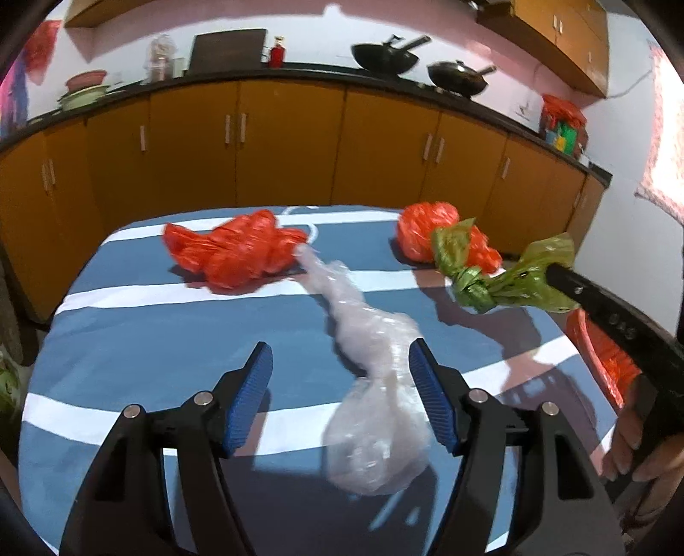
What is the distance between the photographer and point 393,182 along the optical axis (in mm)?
999

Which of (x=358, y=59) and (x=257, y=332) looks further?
(x=358, y=59)

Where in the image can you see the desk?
[128,342]

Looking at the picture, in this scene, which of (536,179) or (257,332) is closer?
(257,332)

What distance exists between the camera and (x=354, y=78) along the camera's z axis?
2.353 ft

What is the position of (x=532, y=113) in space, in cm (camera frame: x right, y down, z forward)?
(139.1, -120.4, 125.9)

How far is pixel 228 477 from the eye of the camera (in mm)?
103

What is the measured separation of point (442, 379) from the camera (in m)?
0.082

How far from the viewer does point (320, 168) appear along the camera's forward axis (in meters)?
0.929

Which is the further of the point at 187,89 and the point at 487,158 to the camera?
the point at 487,158

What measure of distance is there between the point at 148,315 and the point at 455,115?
112.8 cm

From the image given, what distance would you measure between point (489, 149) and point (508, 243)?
1.934 ft

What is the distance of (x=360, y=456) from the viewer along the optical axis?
104 millimetres

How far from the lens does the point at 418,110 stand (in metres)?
0.818

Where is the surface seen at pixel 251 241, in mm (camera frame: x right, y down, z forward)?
(-72, -29, 200)

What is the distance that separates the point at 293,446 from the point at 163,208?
113.6 centimetres

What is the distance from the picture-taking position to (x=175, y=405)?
129 millimetres

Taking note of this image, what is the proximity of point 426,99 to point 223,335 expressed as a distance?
1.024 meters
